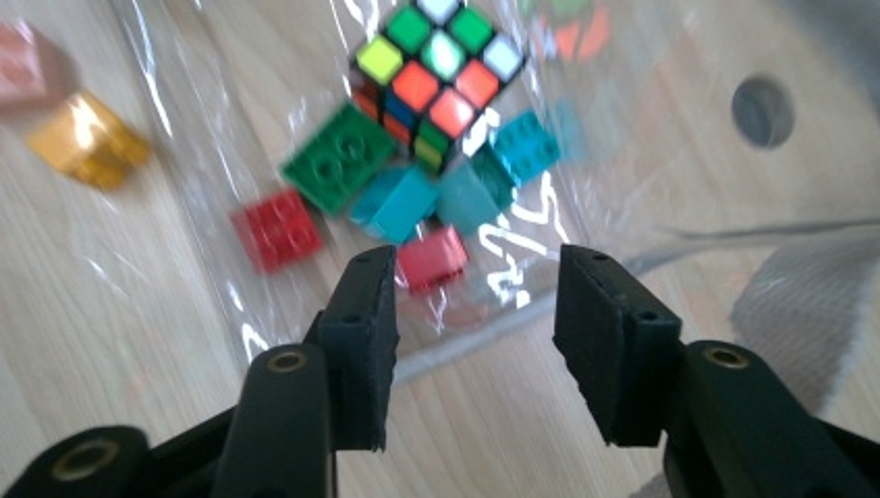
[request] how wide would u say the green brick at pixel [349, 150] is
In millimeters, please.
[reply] Approximately 31 mm
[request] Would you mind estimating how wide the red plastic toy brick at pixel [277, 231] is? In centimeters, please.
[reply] Approximately 3.4 cm
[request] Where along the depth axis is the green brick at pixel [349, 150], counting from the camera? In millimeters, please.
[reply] Approximately 215 mm
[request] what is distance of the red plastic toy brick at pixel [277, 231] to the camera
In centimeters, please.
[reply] Approximately 20.7 cm
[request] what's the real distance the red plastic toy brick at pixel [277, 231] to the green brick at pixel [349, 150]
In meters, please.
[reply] Approximately 0.051 m
